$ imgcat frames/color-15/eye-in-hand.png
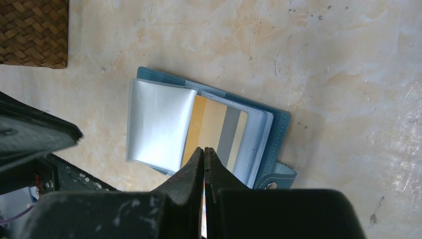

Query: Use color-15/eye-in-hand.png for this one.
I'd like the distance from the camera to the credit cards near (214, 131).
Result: Around 18.8 cm.
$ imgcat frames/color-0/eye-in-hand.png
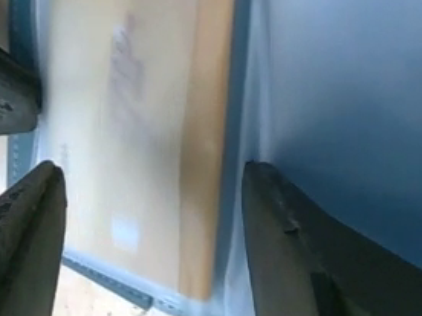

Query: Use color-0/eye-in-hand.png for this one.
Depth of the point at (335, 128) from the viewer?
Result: Approximately 14.2 cm.
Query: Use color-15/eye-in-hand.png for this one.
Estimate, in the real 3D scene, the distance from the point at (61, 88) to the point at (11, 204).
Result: Roughly 45.7 cm in a straight line.
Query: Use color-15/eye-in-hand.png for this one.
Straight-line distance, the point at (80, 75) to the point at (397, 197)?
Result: Approximately 37.6 cm.
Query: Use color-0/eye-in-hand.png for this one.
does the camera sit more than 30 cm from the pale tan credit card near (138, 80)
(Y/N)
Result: N.
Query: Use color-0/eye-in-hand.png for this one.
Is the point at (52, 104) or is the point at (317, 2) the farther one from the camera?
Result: The point at (52, 104) is the farther one.
